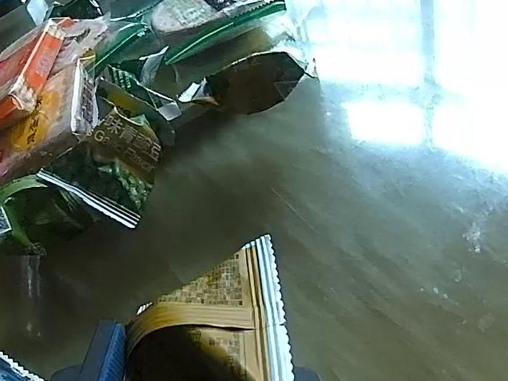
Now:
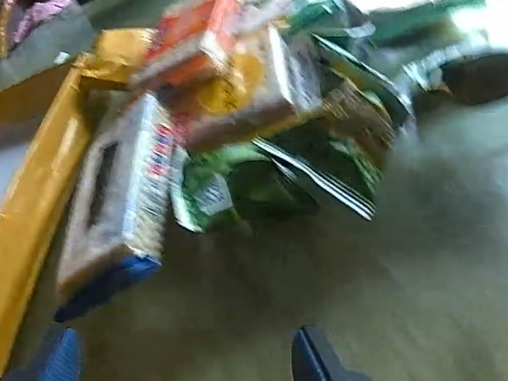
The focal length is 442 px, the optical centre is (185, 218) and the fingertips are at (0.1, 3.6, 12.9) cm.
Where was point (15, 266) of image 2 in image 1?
out of view
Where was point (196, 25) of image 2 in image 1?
[15, 68]
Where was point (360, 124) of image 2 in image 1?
[123, 146]
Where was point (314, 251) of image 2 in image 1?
[112, 259]
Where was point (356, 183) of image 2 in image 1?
[123, 199]
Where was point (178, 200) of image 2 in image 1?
out of view
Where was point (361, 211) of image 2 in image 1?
[127, 223]
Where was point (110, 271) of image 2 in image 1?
out of view
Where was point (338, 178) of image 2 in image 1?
[107, 196]
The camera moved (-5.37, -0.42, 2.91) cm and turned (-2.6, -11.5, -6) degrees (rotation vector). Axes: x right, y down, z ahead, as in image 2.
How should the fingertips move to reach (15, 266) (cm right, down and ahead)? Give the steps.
In image 1: out of view, so can't triangulate
Depth ≈ 21.6 cm
Right of the camera ≈ -8.8 cm
Down from the camera ≈ 2.5 cm
From the fingertips = (right, down, depth) − fingertips = (-8.8, 2.5, 21.6) − (0.1, 3.6, 12.9) = (-8.9, -1.1, 8.7) cm
Between the fingers? no
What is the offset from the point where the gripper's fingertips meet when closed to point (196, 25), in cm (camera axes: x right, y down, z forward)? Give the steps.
In image 1: (15, 68)
Lens distortion: too large to triangulate
Depth ≈ 24.8 cm
Right of the camera ≈ 0.7 cm
Down from the camera ≈ -11.6 cm
From the fingertips = (right, down, depth) − fingertips = (0.7, -11.6, 24.8) − (0.1, 3.6, 12.9) = (0.6, -15.2, 11.9) cm
Between the fingers? no
